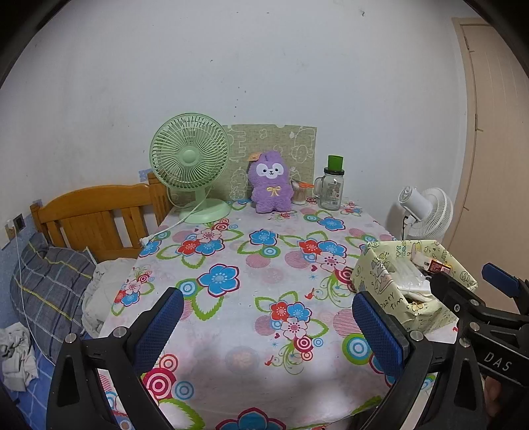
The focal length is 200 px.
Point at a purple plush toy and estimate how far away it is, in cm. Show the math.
Pixel: (270, 182)
Edge pixels: (252, 185), (289, 179)
Apparent span = √((289 - 252)² + (185 - 179)²) = 37 px
Physical span ≈ 12.5 cm
Depth = focal length · physical span / apparent span = 200 · 12.5 / 37 = 67.6 cm
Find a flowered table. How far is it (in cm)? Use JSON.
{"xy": [264, 264], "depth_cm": 43.2}
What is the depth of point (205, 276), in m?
0.39
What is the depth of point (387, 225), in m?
0.94
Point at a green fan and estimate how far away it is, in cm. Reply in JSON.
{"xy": [190, 155], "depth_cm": 45.7}
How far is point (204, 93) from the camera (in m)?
0.57
